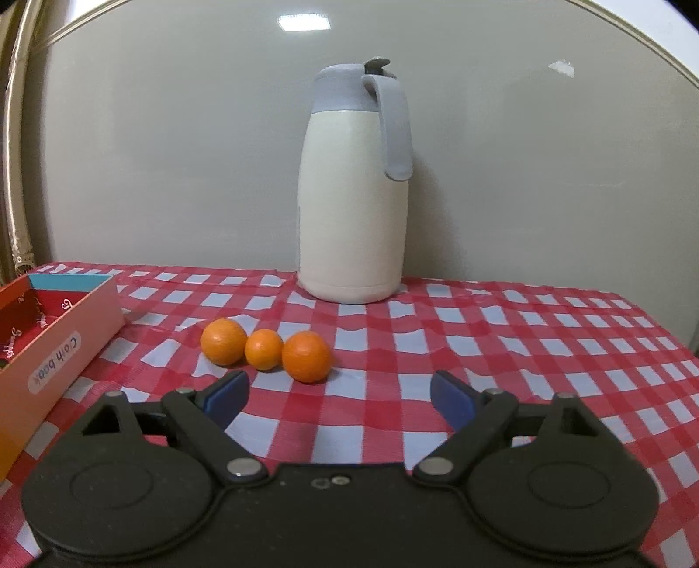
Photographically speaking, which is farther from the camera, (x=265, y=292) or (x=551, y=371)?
(x=265, y=292)

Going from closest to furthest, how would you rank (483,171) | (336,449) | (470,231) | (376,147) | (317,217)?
(336,449) → (376,147) → (317,217) → (483,171) → (470,231)

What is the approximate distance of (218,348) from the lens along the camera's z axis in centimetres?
23.8

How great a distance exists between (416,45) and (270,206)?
32.4 centimetres

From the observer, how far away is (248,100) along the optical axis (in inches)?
15.71

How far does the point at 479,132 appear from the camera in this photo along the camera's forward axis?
0.39 m

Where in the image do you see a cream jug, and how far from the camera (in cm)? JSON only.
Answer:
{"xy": [354, 218], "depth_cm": 32.2}

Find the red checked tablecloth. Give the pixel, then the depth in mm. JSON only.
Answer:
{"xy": [502, 349], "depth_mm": 280}

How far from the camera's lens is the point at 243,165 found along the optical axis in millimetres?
438

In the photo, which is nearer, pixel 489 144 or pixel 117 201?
pixel 489 144

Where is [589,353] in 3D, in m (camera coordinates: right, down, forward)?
(0.263, 0.059, 0.267)

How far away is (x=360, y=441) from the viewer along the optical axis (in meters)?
0.19

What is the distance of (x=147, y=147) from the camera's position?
43.1 cm

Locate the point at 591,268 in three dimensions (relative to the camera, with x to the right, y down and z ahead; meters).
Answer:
(0.438, -0.050, 0.444)

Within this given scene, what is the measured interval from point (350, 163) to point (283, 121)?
18.5cm

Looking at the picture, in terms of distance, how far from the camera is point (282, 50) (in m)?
0.36

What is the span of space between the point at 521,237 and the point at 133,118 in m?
0.67

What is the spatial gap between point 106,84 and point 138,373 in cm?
54.7

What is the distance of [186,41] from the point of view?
356 millimetres
